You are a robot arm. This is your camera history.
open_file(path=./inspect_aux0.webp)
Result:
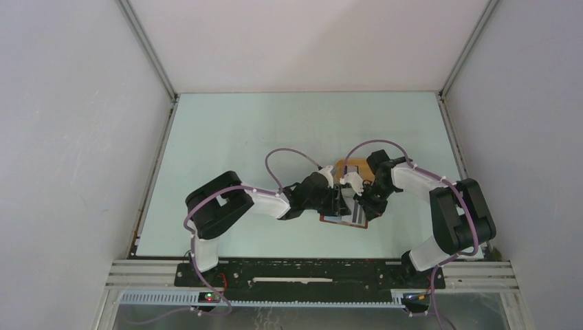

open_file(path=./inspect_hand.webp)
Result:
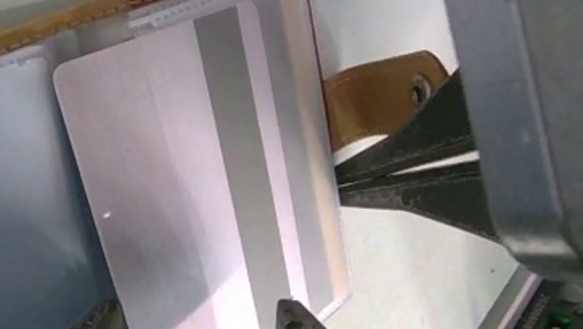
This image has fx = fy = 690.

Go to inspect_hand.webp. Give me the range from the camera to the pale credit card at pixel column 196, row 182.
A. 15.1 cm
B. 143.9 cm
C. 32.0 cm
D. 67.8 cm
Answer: A
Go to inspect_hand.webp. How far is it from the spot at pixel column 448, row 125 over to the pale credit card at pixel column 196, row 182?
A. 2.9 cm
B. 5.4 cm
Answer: B
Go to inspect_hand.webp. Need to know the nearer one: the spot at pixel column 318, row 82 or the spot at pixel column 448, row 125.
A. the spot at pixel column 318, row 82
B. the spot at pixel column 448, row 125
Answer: B
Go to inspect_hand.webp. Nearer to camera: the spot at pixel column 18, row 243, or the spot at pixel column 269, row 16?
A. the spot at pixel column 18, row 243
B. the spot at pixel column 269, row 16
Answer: A
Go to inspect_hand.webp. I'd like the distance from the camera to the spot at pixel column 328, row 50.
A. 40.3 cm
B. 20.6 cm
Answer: B
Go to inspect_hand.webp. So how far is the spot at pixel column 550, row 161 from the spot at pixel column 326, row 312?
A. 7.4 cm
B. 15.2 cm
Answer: B
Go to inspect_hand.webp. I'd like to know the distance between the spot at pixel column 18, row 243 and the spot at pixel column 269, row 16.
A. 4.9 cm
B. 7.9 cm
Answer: B
